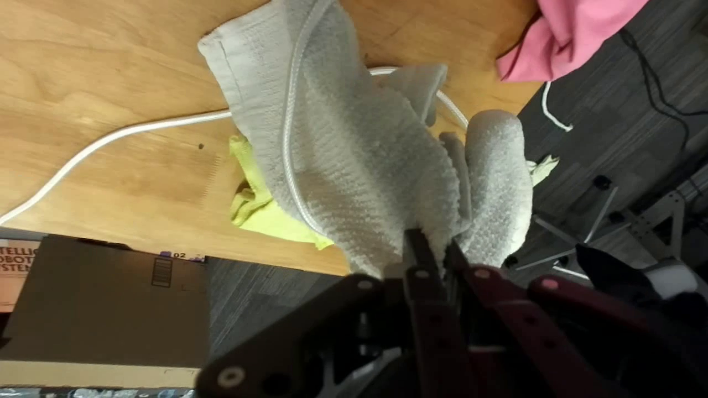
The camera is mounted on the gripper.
<question>Can you tell me whether the surface at <72, 142> or the surface at <391, 299> is closer to the camera?
A) the surface at <72, 142>
B) the surface at <391, 299></question>
<answer>B</answer>
<question>From where this photo was taken, how far away is the surface at <48, 141>?
A) 0.62 m
B) 0.19 m
C) 0.10 m
D) 0.34 m</question>
<answer>D</answer>
<question>Order the surface at <152, 172> and the surface at <167, 293> by distance to the camera: which is closest?
A) the surface at <152, 172>
B) the surface at <167, 293></question>
<answer>A</answer>
<question>Distance of the surface at <77, 289> from the lens?
A) 0.76 m
B) 0.38 m</question>
<answer>A</answer>
<question>Depth estimate for the surface at <165, 360>, please.
A) 0.75 m
B) 0.43 m</question>
<answer>A</answer>
